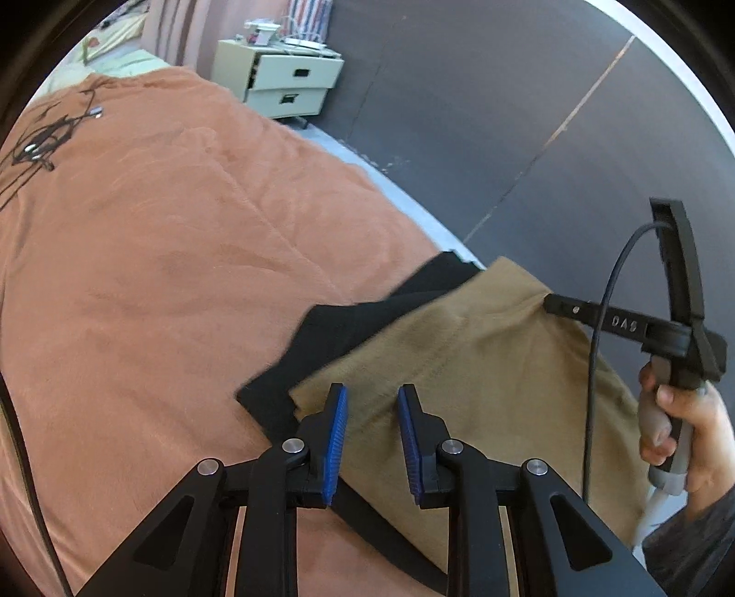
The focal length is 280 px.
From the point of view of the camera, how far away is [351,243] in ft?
0.706

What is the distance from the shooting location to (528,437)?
0.163m

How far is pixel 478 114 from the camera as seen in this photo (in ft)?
2.348

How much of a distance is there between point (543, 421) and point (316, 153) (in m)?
0.324

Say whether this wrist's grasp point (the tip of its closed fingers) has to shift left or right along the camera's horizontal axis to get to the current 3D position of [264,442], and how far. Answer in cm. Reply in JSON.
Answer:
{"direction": "left", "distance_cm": 5.2}

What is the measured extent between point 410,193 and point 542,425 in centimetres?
107.1

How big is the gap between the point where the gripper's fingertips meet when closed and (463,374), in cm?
6.1

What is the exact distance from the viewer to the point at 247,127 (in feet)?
0.810

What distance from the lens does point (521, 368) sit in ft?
0.591

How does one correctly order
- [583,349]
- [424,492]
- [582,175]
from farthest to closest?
1. [582,175]
2. [583,349]
3. [424,492]

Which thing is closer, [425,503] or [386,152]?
[425,503]

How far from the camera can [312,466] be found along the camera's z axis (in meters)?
0.072

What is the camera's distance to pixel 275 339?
155mm

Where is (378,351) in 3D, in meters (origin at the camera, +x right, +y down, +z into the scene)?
(0.005, 0.018, 0.147)

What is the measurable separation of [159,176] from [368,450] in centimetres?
26.3

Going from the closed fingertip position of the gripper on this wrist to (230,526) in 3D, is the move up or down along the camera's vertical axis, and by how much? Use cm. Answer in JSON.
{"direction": "down", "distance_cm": 2.5}

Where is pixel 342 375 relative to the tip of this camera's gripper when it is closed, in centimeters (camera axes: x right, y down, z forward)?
(-1.3, -0.6, 0.6)

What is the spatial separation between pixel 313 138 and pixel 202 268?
3.922 ft

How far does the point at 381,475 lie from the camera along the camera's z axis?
4.54 inches

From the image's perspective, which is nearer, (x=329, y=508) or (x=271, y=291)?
(x=329, y=508)

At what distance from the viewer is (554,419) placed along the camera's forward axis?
17.5 centimetres

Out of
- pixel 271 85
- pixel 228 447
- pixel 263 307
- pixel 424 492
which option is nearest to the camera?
pixel 424 492

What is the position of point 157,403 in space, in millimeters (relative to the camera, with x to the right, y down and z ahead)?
(-108, 44, 111)

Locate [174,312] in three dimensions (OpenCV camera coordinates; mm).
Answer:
(-112, -3, 136)

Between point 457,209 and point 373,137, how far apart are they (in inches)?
18.15

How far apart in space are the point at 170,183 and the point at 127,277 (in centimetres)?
9.8
